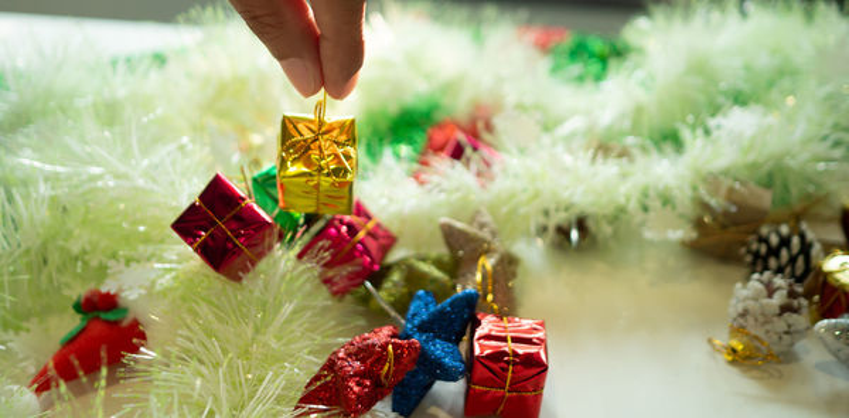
How wide must the gripper open to fit around the small magenta gift box at (227,228)? Something like 2.4 cm.
How much does the gold gift box ornament at (317,163) measure along its longest side? Somewhere around 3.9 cm.
How broad is the gold gift box ornament at (317,163)? Just about 2.5 cm.
